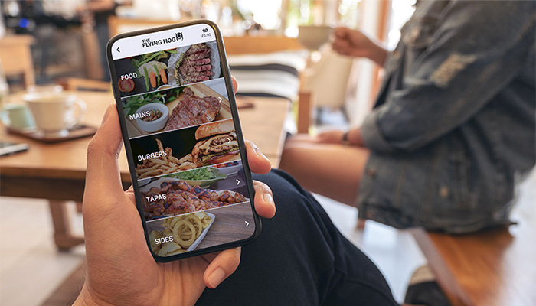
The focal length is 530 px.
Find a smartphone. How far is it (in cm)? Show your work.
Pixel: (182, 139)
Edge pixels: (161, 27), (207, 252)
Span in pixels = sqrt((207 - 161)**2 + (252 - 27)**2) = 230 px
True span ~ 14.4 cm
Distance from the camera = focal length * true span / span in pixels = 530 * 14.4 / 230 = 33.2 cm
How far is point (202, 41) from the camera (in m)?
0.333
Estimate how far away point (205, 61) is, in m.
0.333
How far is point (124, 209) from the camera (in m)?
0.320
